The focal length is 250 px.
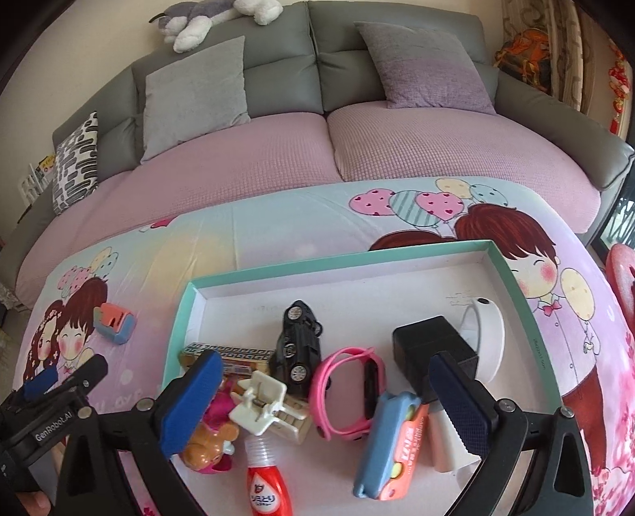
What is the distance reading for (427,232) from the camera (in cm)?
25.1

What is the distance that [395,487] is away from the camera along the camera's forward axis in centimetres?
9.0

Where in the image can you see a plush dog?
(217, 15)

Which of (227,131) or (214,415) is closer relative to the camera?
(214,415)

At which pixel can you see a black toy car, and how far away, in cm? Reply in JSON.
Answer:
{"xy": [297, 345], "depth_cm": 15.5}

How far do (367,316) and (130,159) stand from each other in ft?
3.807

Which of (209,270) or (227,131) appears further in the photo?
(227,131)

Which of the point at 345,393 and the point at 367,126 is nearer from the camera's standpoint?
the point at 345,393

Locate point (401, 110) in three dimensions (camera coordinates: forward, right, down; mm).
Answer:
(576, 225, -412)

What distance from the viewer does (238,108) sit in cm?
65.4

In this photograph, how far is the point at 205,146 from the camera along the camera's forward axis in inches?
22.60

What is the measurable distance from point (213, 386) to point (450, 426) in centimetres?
13.3

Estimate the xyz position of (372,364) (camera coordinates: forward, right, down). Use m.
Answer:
(0.152, 0.037, 0.070)

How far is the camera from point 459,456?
92 millimetres

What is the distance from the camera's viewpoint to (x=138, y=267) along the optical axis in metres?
0.287

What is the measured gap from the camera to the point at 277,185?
1.314 feet

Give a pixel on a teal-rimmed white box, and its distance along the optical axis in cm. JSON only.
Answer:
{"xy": [340, 260], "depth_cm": 20.9}

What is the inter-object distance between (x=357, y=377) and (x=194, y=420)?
12.2 centimetres

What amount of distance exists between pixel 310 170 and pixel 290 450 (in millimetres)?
409

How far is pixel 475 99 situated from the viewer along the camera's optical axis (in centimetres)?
57.5
